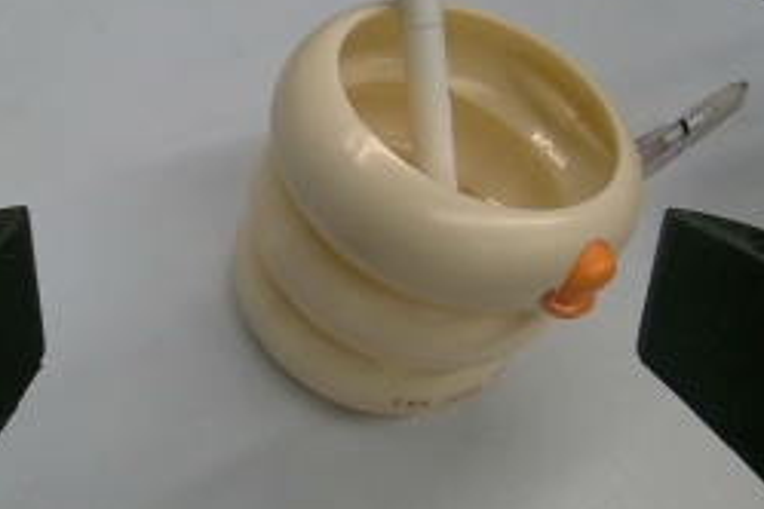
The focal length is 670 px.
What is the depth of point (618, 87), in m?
0.374
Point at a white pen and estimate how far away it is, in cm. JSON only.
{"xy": [670, 139], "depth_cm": 33.9}
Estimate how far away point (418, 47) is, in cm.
18.6
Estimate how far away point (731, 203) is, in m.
0.334
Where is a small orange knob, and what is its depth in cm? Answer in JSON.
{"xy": [566, 302], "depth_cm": 16.0}
